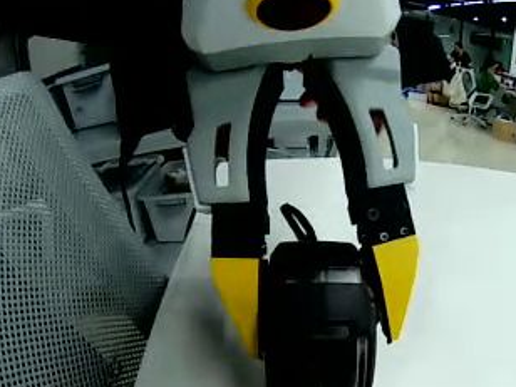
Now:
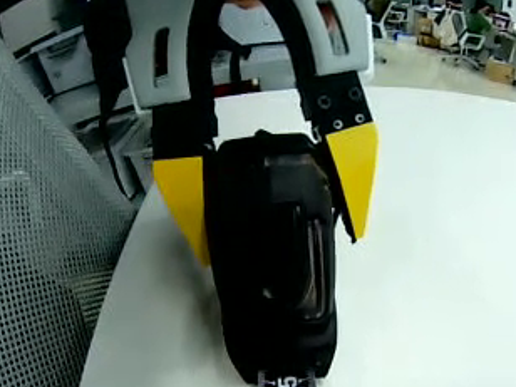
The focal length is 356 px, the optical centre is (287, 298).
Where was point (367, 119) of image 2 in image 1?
[411, 232]
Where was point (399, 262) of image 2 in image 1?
[420, 344]
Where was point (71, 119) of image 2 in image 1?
[90, 158]
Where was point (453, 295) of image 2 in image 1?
[468, 376]
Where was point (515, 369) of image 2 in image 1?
out of view
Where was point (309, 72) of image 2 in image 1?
[360, 183]
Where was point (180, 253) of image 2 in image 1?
[214, 324]
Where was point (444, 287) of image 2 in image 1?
[461, 368]
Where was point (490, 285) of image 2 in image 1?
[501, 366]
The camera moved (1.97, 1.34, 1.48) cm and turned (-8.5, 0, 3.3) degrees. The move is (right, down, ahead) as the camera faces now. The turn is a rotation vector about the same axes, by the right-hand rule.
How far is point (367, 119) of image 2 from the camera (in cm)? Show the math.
In image 1: (411, 232)
Lens distortion: too large to triangulate
Depth by eye ≈ 12.2 cm
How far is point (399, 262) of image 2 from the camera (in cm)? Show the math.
In image 1: (420, 344)
Lens distortion: too large to triangulate
Depth by eye ≈ 19.8 cm
